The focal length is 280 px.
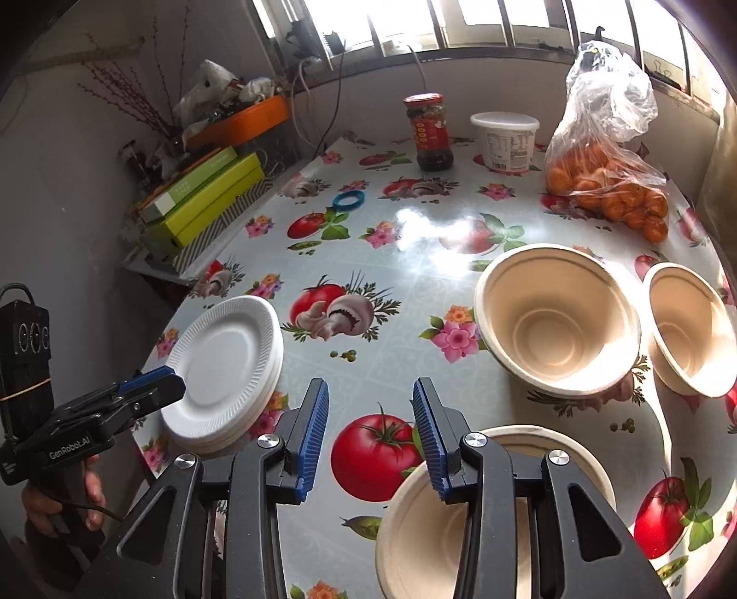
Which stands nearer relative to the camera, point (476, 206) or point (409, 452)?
point (409, 452)

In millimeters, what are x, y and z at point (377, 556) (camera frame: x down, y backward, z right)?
(125, -105, 5)

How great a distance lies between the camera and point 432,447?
3.22 inches

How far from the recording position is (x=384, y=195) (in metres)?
0.423

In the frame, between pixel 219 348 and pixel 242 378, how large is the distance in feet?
0.208

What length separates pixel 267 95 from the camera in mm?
513

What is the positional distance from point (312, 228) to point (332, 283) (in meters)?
0.142

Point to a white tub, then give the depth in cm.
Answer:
(505,141), 34.0 cm

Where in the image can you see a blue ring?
[349, 201]

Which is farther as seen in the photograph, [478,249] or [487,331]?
[478,249]

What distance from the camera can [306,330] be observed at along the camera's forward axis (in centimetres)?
28.4

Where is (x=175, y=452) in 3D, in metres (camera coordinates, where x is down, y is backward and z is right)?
(0.151, -0.227, -0.209)

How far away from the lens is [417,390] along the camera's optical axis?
0.366ft

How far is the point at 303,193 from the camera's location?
20.16 inches

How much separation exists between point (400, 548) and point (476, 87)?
2.228 ft

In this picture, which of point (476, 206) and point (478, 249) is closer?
point (478, 249)

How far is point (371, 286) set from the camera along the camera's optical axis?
0.978 feet

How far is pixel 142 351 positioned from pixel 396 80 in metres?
1.306

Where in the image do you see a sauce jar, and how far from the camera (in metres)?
(429, 132), 0.384 metres

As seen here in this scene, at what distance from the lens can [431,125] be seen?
374 millimetres
